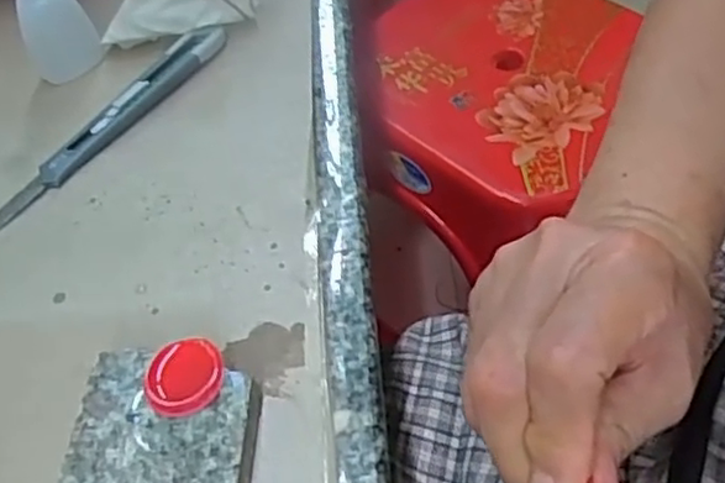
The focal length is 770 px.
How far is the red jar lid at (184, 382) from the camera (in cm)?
27.2
